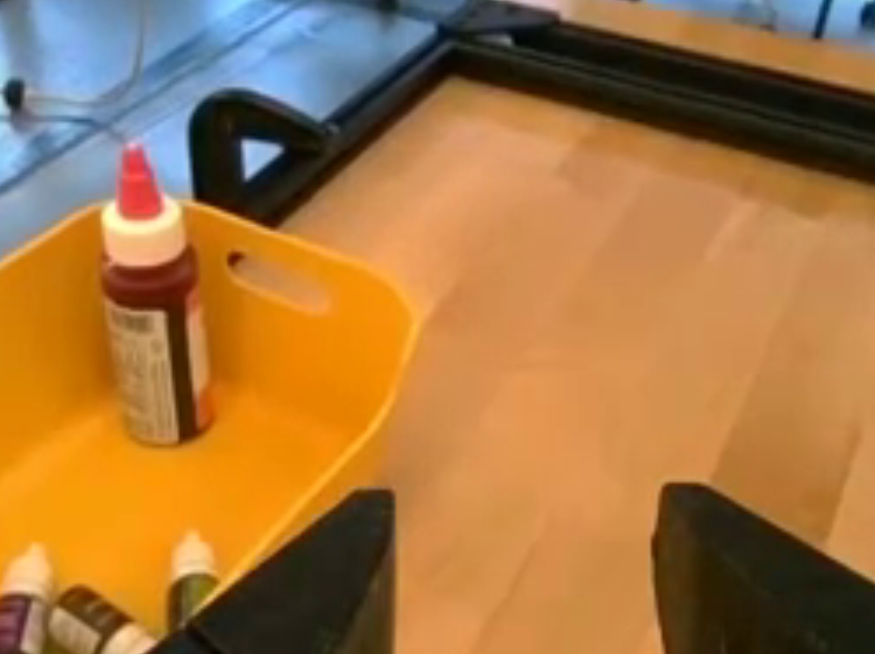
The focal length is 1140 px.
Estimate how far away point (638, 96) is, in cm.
66.0
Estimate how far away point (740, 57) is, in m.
0.714
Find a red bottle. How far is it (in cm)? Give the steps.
Pixel: (145, 330)
Opposite edges: (101, 300), (199, 290)
Size in the image = √((199 - 101)² + (300 - 290)²) = 99 px
Physical size ≈ 3.4 cm
Distance = focal length · physical size / size in the image = 1140 · 3.4 / 99 = 39.2 cm
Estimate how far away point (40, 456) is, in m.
0.425
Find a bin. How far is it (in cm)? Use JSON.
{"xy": [5, 526], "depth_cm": 40.2}
